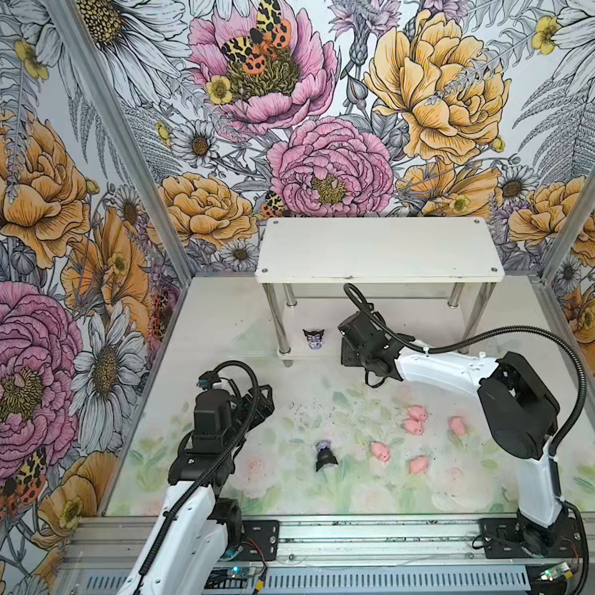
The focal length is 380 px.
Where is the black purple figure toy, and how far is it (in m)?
(325, 456), 0.838 m
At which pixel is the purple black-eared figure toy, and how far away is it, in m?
(314, 339), 0.930 m
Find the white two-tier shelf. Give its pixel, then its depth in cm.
(290, 253), 79.6 cm
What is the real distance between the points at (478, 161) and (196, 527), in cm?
99.4
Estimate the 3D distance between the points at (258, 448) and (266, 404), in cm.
17.2
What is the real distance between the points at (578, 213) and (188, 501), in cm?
117.3
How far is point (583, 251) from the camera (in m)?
1.10
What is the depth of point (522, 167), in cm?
99.7
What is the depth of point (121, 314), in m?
0.91
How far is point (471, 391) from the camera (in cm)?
56.8
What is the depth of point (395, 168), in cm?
99.0
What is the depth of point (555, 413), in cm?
55.1
